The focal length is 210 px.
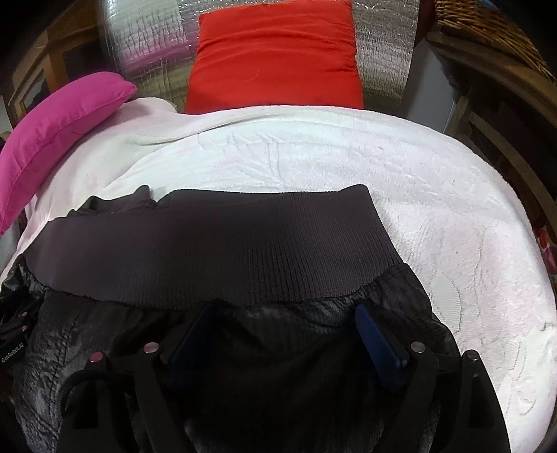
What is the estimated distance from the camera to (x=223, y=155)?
0.742 ft

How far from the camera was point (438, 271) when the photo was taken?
134mm

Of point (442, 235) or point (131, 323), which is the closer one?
point (131, 323)

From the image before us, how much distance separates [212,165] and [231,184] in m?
0.05

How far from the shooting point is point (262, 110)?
29.0cm

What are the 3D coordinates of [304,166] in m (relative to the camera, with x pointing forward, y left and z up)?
(0.205, -0.022, 0.079)

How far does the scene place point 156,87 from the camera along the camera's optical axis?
1.634 feet

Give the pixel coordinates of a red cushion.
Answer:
[275,56]

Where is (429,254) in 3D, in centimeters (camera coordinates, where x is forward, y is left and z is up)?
(14.2, -11.7, -0.7)

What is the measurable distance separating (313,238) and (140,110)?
39.3 centimetres

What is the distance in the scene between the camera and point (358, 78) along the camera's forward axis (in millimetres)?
344

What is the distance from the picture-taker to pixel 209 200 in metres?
0.15

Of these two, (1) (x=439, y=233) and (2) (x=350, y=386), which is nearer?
(2) (x=350, y=386)

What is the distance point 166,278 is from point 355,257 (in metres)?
0.11

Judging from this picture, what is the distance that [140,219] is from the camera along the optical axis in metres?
0.13

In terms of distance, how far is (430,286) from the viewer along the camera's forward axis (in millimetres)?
128

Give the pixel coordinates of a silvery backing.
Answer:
(146, 42)

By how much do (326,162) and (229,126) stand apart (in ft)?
0.54

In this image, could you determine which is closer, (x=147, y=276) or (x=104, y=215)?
(x=147, y=276)
